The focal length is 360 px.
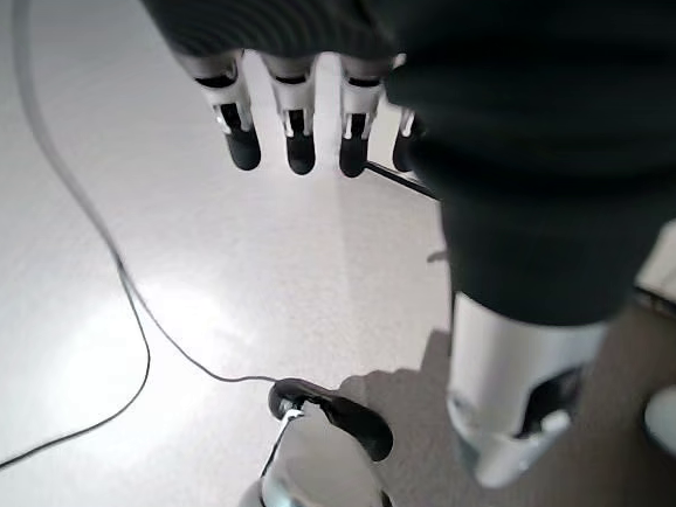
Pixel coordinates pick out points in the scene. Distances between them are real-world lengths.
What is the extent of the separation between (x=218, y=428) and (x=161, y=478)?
9.9cm

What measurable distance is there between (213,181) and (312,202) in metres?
0.185

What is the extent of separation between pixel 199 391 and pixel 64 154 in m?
0.496

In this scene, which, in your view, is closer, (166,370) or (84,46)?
(166,370)

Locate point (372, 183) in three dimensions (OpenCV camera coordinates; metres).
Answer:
(0.063, -0.128, 0.693)

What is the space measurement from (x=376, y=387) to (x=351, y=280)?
0.597 feet

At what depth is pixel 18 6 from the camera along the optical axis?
2.562 feet

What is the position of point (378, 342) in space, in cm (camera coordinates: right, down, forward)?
(6.7, 14.9, 58.6)

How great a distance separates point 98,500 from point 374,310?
0.490m

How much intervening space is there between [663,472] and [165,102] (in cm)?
105.2

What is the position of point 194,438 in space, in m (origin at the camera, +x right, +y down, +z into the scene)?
(-0.214, 0.276, 0.507)

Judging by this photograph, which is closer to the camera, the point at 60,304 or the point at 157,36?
the point at 60,304

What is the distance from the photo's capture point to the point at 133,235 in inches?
24.31

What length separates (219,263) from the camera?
2.010 ft

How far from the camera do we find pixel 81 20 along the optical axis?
2.554 ft

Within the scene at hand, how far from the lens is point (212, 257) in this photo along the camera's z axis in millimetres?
615

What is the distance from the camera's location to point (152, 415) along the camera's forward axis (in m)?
0.513

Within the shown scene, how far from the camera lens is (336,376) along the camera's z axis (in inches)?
22.06

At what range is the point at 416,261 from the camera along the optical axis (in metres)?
0.644

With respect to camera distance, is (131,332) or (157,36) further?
(157,36)

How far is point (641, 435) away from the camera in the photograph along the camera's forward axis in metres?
0.554
